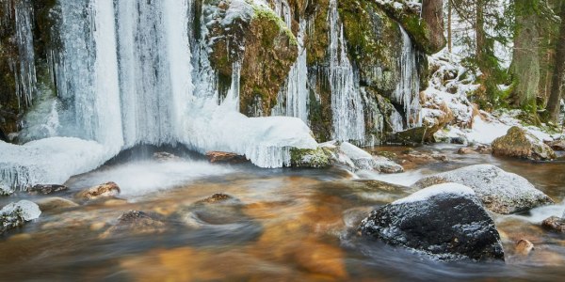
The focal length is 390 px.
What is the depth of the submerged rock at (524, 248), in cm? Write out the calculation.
Edge pixels: (514, 247), (534, 247)
Actual size ~ 17.6 cm
Size in the image = 534 - 514 = 20 px
Distance from the camera = focal length * actual size / size in the image = 390 * 17.6 / 20 = 343.2 cm
